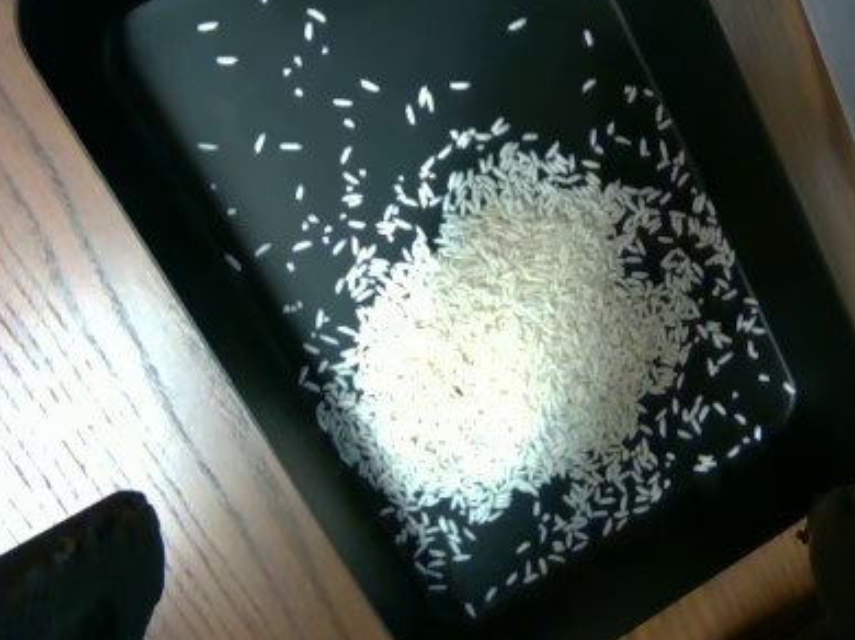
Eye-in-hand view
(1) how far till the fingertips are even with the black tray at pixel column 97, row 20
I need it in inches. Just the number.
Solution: 6.3
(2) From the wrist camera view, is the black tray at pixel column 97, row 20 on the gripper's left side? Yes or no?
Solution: yes
